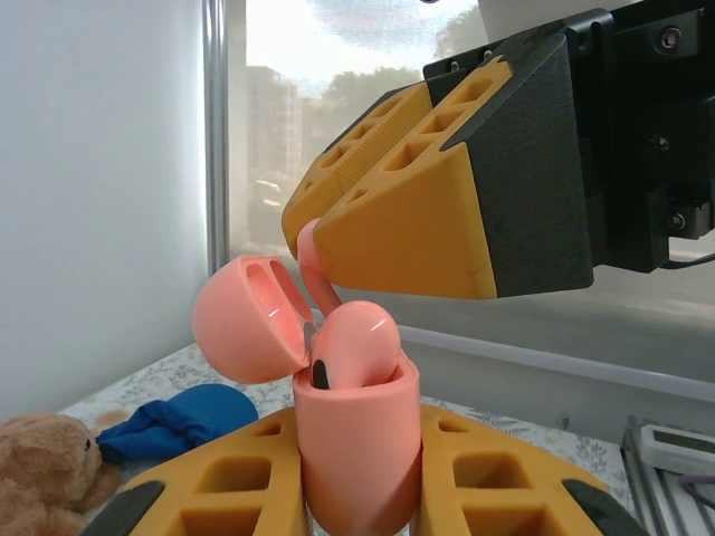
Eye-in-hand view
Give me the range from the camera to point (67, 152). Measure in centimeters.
59.4

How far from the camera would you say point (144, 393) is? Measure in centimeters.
65.0

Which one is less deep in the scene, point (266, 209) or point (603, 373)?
point (603, 373)

